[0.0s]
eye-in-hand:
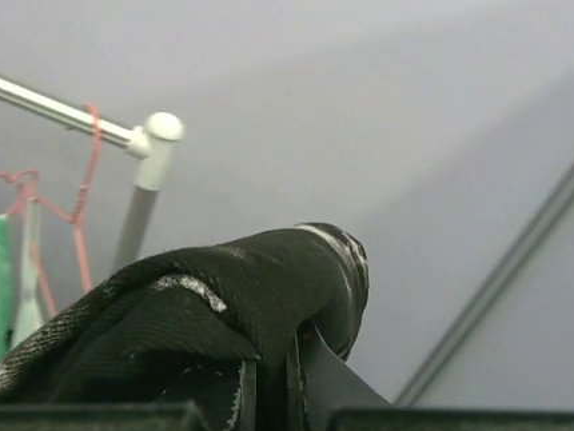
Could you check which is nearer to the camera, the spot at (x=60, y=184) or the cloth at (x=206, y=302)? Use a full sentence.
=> Depth-wise, of the spot at (x=60, y=184) and the cloth at (x=206, y=302), the nearer is the cloth at (x=206, y=302).
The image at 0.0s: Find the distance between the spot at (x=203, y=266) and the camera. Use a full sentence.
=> The depth of the spot at (x=203, y=266) is 0.105 m.
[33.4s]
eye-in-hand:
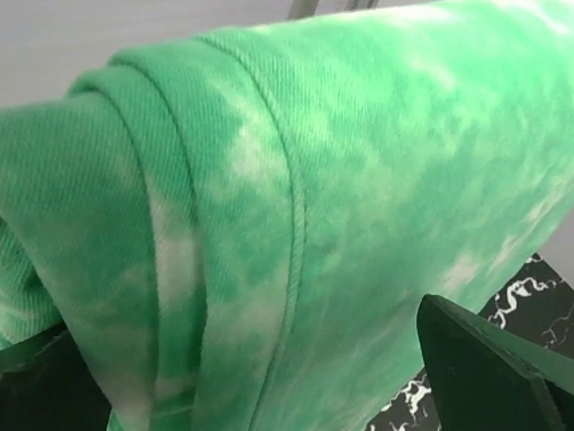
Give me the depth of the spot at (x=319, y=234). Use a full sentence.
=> From the lens, the spot at (x=319, y=234) is about 0.100 m away.
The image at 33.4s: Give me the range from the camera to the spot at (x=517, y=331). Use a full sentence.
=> From where the picture was taken, the spot at (x=517, y=331) is about 0.610 m away.
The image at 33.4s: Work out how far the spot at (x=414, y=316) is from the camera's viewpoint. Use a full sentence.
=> Seen from the camera, the spot at (x=414, y=316) lies at a depth of 0.148 m.
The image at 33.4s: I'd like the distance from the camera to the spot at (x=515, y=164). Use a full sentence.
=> The camera is separated from the spot at (x=515, y=164) by 0.135 m.
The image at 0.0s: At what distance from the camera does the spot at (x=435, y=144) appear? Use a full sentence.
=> The spot at (x=435, y=144) is at a depth of 0.732 m.
